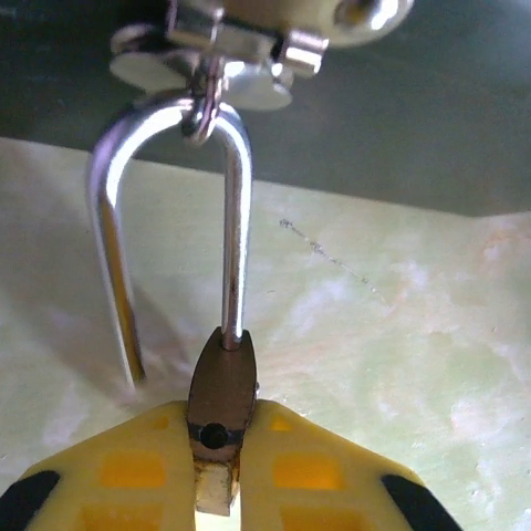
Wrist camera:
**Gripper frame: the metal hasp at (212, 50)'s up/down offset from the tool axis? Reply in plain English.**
The vertical component of the metal hasp at (212, 50)'s offset from the gripper axis, in the wrist image, is 0.07 m up.

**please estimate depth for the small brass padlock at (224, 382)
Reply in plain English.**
The range from the camera to the small brass padlock at (224, 382) is 0.09 m.

